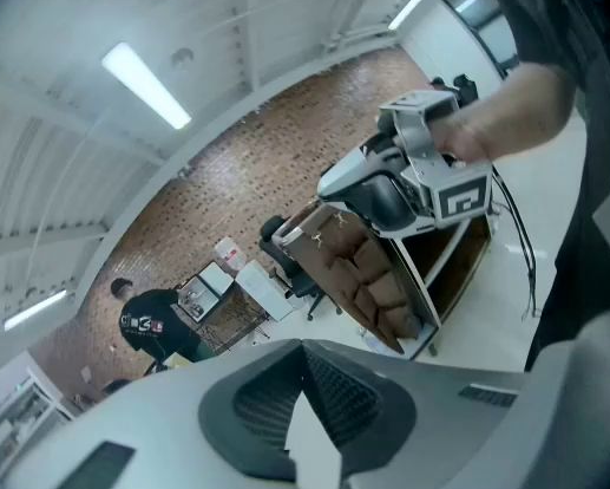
(1) is the spot at column 306, row 189 further away than 1 meter from cam
True or false?
Solution: true
(2) Give the depth of the spot at column 376, row 103 relative to the camera.
Solution: approximately 2.91 meters
(3) Say whether the spot at column 269, row 207 is located less than 4 meters from the camera that shot this. True or false?
Solution: true
(4) How far does the camera sit from the spot at column 299, row 174?
Solution: approximately 2.99 meters
(5) How far does the spot at column 306, row 189 sit from the spot at column 153, row 149?
Solution: approximately 2.65 meters
(6) what is distance of the spot at column 156, row 143 to the camera
Solution: approximately 2.21 meters
(7) Work out how far the spot at column 271, row 165 is from the camera's viewpoint.
Solution: approximately 2.90 meters
